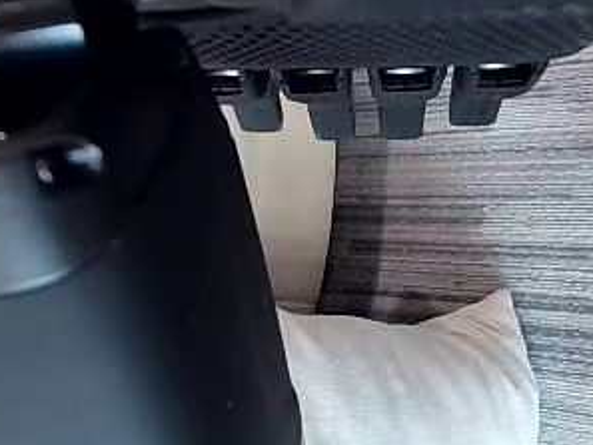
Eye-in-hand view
Which one is deeper in the image, the spot at pixel x=520, y=138 or the spot at pixel x=506, y=42? Answer in a sentence.
It would be the spot at pixel x=520, y=138.
Could you estimate how far the spot at pixel x=576, y=180 is from the camera? Tell me briefly.
58.9 centimetres or so.
What's the depth to the spot at pixel x=466, y=28? Answer in a sentence.
Its depth is about 7.4 centimetres.
Say the depth of the spot at pixel x=574, y=360. Tell me briefly.
About 57.6 centimetres.
how far apart the spot at pixel x=506, y=42 and the spot at pixel x=574, y=360
Tell me briefly.
57.9 centimetres or so.
What's the depth to the spot at pixel x=498, y=262? Answer in a sentence.
I'd say 62.4 centimetres.
So how far is the spot at pixel x=576, y=180 from the spot at pixel x=292, y=58? Tell me briefly.
Roughly 58.2 centimetres in a straight line.
From the spot at pixel x=520, y=138, how far is the spot at pixel x=466, y=28? Tell me briefly.
Just about 59.3 centimetres.
